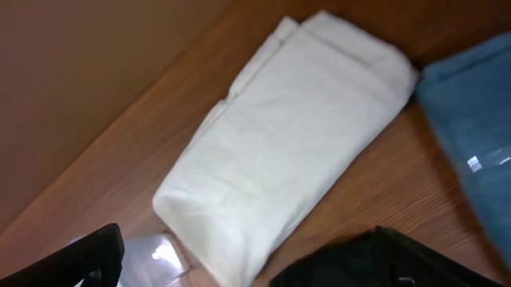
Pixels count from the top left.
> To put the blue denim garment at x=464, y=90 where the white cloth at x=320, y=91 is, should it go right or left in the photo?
left
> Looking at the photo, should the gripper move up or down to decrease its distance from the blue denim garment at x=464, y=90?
up
